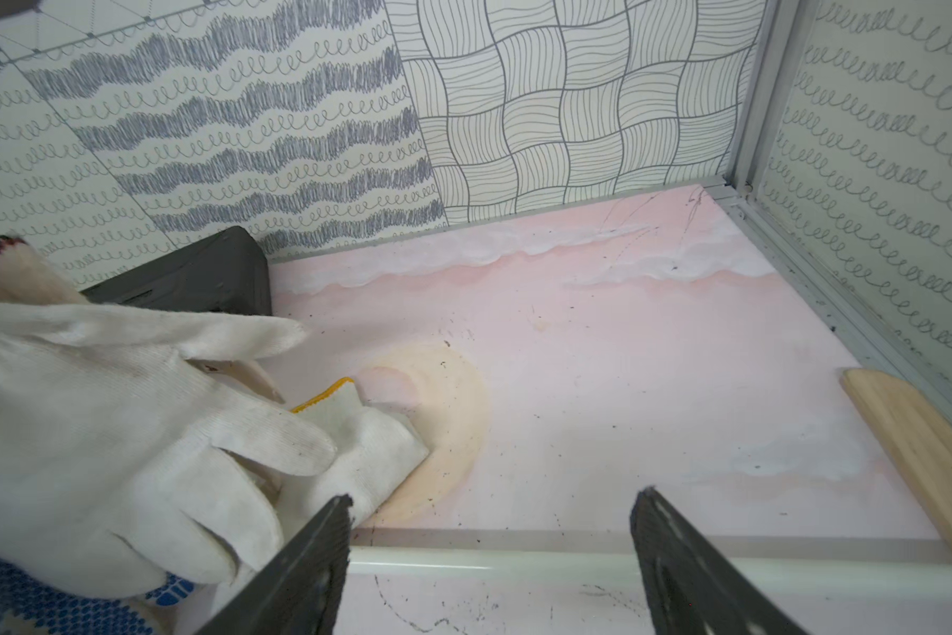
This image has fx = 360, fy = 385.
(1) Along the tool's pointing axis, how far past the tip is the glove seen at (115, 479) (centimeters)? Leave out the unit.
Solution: 5.8
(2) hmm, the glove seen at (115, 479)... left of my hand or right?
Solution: left
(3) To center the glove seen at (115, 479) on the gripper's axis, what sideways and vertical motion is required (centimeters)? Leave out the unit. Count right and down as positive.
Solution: [-18.6, 6.0]
